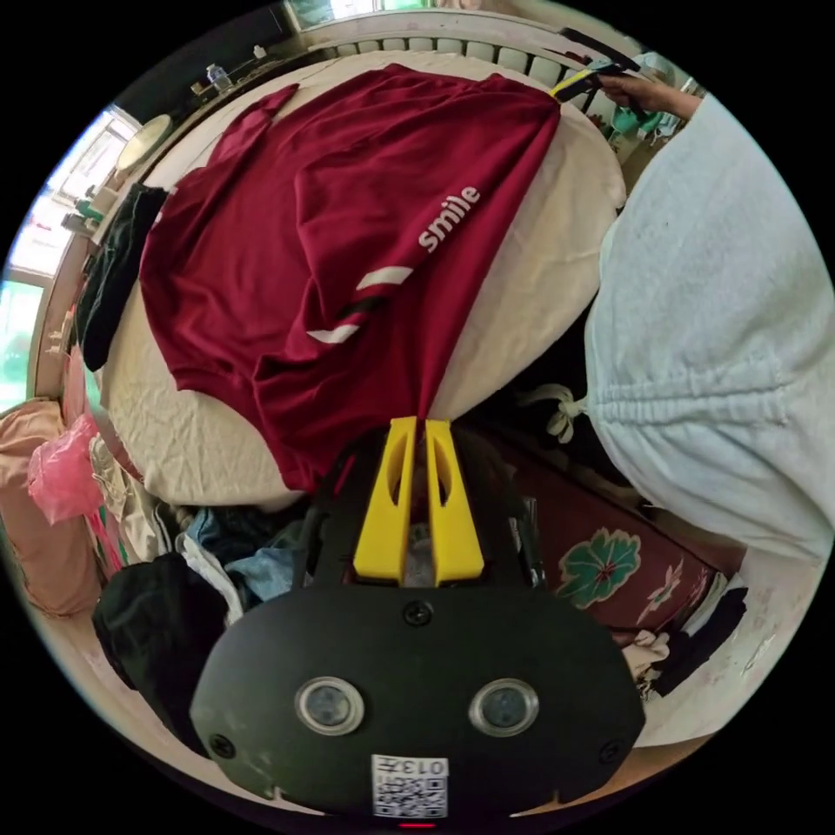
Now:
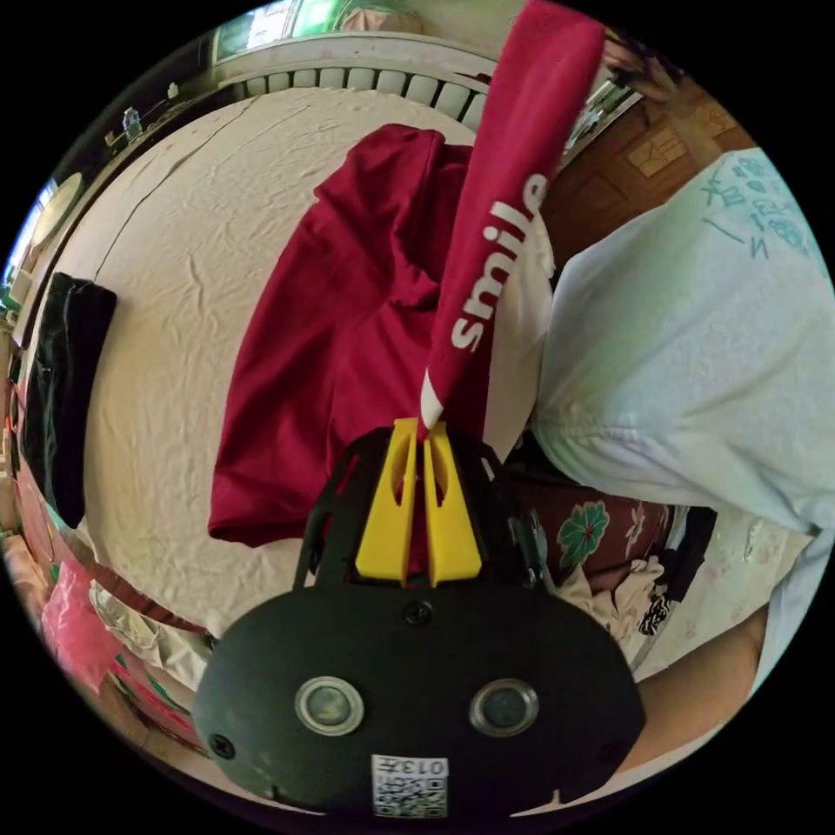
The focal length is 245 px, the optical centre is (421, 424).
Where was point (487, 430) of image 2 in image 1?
[473, 335]
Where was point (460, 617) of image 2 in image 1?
on the gripper
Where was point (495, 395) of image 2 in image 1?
[499, 294]
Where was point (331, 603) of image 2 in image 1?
on the gripper
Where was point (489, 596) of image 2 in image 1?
on the gripper
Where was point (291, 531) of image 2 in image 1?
[214, 387]
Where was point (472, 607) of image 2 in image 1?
on the gripper
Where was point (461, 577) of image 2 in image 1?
on the gripper
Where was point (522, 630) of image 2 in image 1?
on the gripper
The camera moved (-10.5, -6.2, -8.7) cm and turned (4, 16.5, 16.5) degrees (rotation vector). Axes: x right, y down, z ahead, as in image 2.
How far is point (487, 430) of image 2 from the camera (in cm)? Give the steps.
Same point in image 1: (473, 335)
Lens distortion: small
Corrected for the turn = (473, 335) rotated by (-4, -16.5, -16.5) degrees = (378, 353)
Disparity in x = 378 − 487 = -109 px
Pixels from centre = 378 − 421 = -43 px
Depth = (focal length × move right − pixels from centre × move ahead) ÷ disparity = (245 × (-10.5) − (-43) × (-8.7)) ÷ (-109) = (-2572.5 − 374.1) ÷ (-109) = -2946.6 ÷ (-109) = 27.0 cm
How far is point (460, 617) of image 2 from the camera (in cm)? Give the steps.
Same point in image 1: it moves with the camera, so can't triangulate
Depth by eye ≈ 4.5 cm
